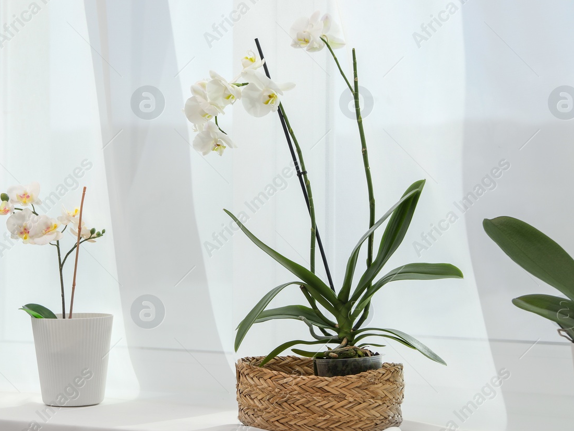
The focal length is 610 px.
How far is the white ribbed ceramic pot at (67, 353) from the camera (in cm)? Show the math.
Edge pixels: (76, 312), (76, 406)
True size ~ 17.9 cm
Apparent size = 406 - 312 = 94 px
Distance = focal length * true size / apparent size = 610 * 17.9 / 94 = 116.2 cm
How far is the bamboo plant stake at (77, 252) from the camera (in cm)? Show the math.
Edge pixels: (84, 186), (69, 317)
True size ~ 26.1 cm
Apparent size = sqrt((84 - 69)**2 + (317 - 186)**2) = 132 px
Distance = focal length * true size / apparent size = 610 * 26.1 / 132 = 120.6 cm
